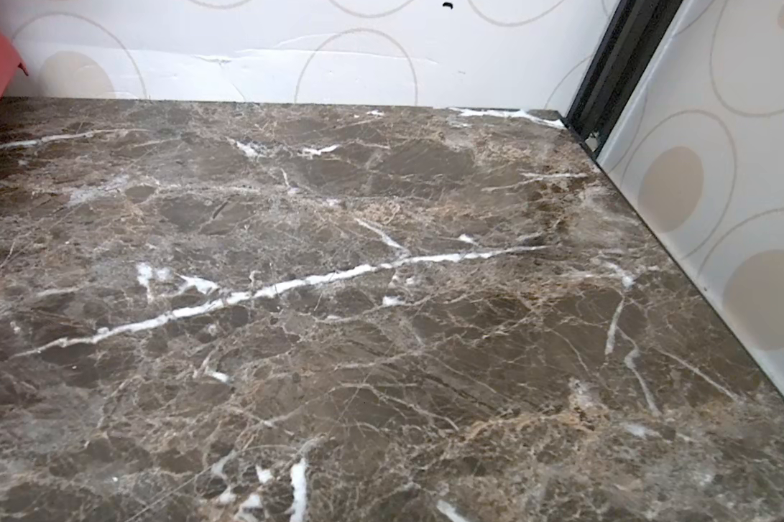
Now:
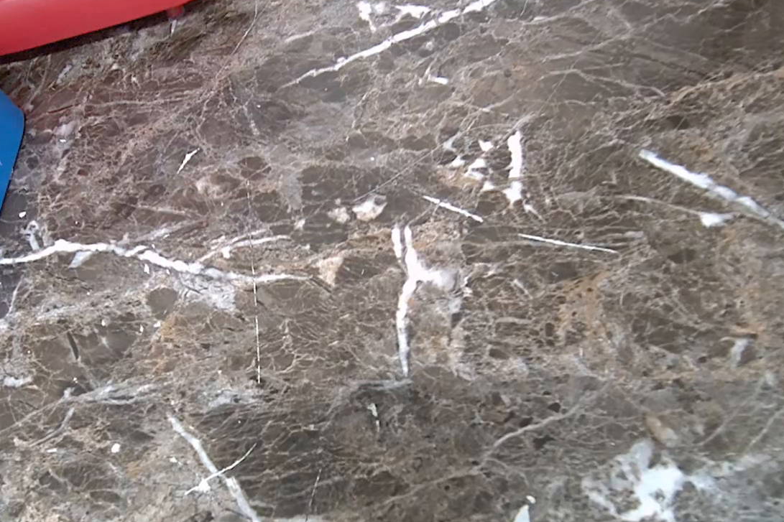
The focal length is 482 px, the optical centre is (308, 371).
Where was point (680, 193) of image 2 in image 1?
out of view
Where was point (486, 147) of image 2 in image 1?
[264, 477]
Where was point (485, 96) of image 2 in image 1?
[269, 405]
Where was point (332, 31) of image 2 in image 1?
[100, 292]
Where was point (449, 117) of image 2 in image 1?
[224, 428]
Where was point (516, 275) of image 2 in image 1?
out of view
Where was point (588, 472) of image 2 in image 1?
out of view
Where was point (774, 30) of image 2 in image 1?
[550, 368]
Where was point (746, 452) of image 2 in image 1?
out of view
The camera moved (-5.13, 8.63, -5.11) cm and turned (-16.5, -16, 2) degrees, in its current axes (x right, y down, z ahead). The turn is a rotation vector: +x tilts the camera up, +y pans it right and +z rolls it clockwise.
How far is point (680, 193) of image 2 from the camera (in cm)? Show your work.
In image 1: out of view, so can't triangulate
Depth ≈ 20.9 cm
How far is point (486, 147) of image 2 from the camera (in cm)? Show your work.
In image 1: (264, 477)
Lens distortion: small, but non-square pixels can throw off triangulation
Depth ≈ 23.6 cm
